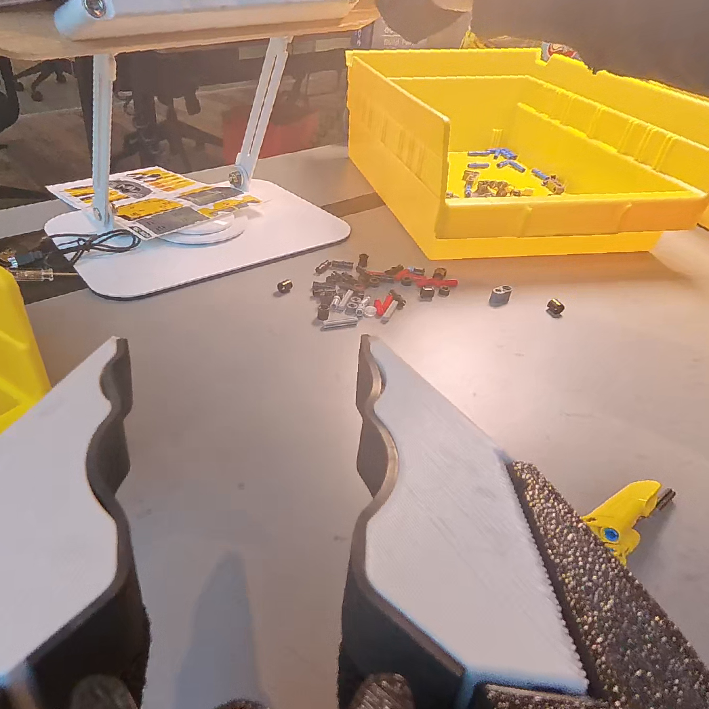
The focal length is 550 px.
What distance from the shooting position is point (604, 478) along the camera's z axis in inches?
11.03

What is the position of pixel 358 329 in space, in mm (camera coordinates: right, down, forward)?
(-3, -14, 362)

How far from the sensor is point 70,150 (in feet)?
8.226

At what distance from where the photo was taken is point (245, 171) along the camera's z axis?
19.61 inches

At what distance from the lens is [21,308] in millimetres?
177

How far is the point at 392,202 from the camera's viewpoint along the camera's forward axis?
515 millimetres

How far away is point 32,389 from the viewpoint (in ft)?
0.624

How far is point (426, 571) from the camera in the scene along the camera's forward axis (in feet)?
0.246

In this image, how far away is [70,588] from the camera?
0.206ft

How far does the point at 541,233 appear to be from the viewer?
44.4cm
